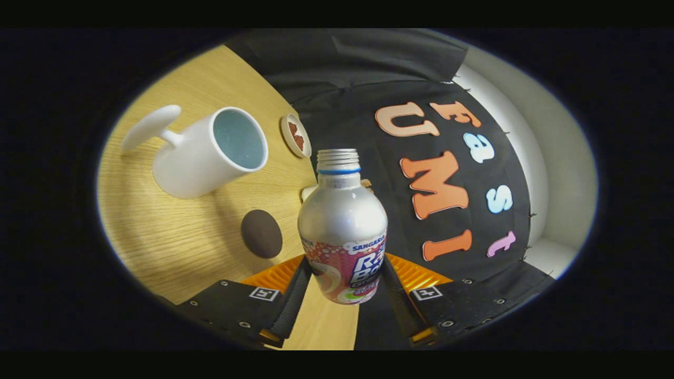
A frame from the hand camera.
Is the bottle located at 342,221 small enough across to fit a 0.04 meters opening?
No.
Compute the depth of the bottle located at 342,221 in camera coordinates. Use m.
0.098
